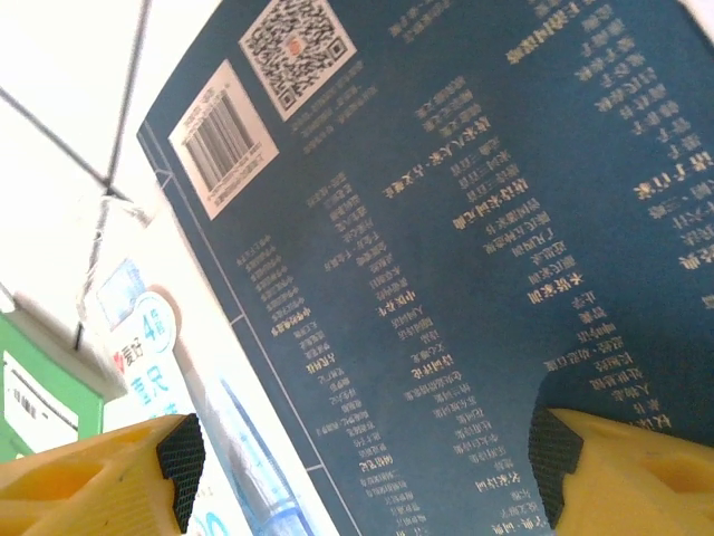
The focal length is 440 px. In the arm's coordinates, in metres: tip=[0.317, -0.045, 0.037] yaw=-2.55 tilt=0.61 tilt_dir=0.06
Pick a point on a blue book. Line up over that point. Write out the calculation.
Blue book: pixel (447, 279)
Going straight down, the gripper lands at: (413, 393)
Gap right in the image ≈ 0.010 m
Gap up in the image ≈ 0.031 m
Image right, in the arm's axes = (cos(yaw), sin(yaw)) = (cos(-2.55), sin(-2.55)) = (-0.830, -0.558)
Image up, in the arm's axes = (-sin(yaw), cos(yaw)) = (0.558, -0.830)
Move = gap right × image right + gap up × image up = 0.010 × (-0.830, -0.558) + 0.031 × (0.558, -0.830) = (0.009, -0.031) m
Target = tip + move = (0.317, -0.045) + (0.009, -0.031) = (0.326, -0.076) m
Distance to move = √(0.009² + (-0.031)²) = 0.032 m
Lined up before moving (within 0.02 m)? 0.032 ≥ 0.02, so no
